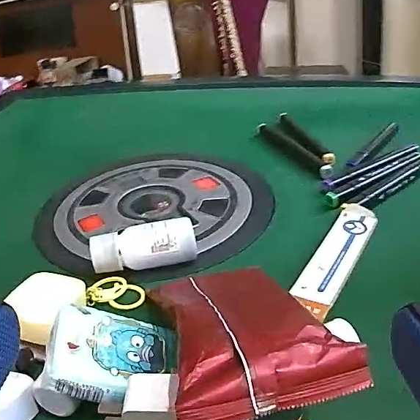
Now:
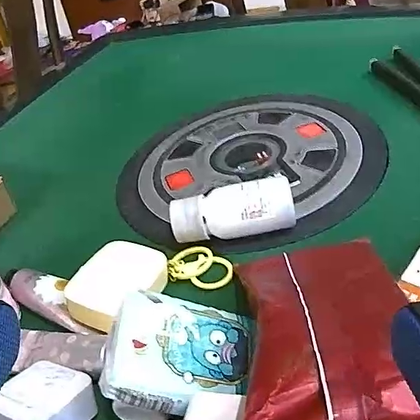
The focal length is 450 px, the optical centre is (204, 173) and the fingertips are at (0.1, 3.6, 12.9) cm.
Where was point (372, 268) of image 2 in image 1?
[267, 284]
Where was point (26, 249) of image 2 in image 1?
out of view
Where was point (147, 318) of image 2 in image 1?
[79, 325]
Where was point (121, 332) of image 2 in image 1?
[58, 336]
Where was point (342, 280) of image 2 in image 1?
[244, 292]
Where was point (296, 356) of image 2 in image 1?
[212, 337]
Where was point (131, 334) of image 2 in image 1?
[66, 338]
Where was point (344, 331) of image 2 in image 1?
[249, 324]
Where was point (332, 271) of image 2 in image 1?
[233, 287]
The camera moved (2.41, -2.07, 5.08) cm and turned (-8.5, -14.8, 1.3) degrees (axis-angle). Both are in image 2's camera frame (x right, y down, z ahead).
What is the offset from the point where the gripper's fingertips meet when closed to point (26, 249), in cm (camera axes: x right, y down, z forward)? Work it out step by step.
In image 1: out of view, so can't triangulate
Estimated depth ≈ 34.7 cm
Right of the camera ≈ -14.7 cm
Down from the camera ≈ 6.3 cm
From the fingertips = (right, down, depth) − fingertips = (-14.7, 6.3, 34.7) − (0.1, 3.6, 12.9) = (-14.8, 2.7, 21.8) cm
Between the fingers? no
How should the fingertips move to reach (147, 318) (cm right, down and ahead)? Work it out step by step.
In image 1: (79, 325)
Lens distortion: significant, but it mostly cancels in the depth
Corrected for the turn = (79, 325) rotated by (8.5, 14.8, -1.3) degrees = (203, 251)
Disparity in y = 251 − 318 = -67 px
Pixels from centre = 251 − 173 = 78 px
Depth = (focal length × move down − pixels from centre × move ahead) ÷ disparity = (450 × (-2.07) − 78 × 5.08) ÷ (-67) = (-931.5 − 396.24) ÷ (-67) = -1327.74 ÷ (-67) = 19.8 cm
Right of the camera ≈ -2.7 cm
Down from the camera ≈ 6.7 cm
From the fingertips = (right, down, depth) − fingertips = (-2.7, 6.7, 19.8) − (0.1, 3.6, 12.9) = (-2.8, 3.1, 6.9) cm
Between the fingers? no
